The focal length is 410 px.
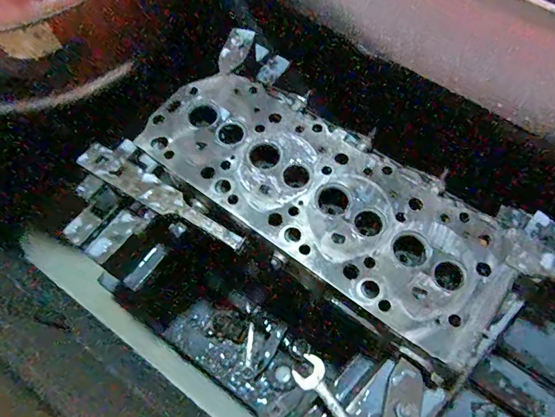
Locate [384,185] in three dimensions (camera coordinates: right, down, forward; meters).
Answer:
(0.127, -0.027, 0.491)

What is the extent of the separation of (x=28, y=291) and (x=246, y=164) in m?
0.338

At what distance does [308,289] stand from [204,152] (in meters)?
0.473

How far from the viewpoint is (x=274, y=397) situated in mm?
824

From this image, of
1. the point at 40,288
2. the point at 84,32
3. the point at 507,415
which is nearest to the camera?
the point at 84,32

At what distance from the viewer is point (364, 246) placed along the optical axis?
0.455m

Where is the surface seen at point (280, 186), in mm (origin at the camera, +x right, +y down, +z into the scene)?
(4, -26, 491)

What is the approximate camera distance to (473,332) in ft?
1.384

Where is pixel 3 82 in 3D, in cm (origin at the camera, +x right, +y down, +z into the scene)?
(-31.9, -14.6, 48.0)

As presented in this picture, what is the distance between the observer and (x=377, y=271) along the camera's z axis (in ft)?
1.455

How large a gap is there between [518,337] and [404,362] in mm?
593

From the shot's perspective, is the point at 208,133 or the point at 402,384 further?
the point at 208,133

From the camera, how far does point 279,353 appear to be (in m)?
0.854

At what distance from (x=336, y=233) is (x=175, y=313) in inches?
20.75

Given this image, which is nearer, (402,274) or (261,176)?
(402,274)

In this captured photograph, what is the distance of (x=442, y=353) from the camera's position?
40.8 centimetres

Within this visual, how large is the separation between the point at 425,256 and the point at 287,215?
6.24 inches

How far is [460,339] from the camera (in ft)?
1.367

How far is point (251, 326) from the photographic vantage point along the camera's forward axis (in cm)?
88.1

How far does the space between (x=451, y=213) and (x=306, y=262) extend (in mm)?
178

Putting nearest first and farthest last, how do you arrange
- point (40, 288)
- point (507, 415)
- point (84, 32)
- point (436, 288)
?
point (436, 288) < point (84, 32) < point (40, 288) < point (507, 415)

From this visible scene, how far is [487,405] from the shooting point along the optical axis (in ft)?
2.745

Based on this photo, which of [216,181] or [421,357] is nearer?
[421,357]
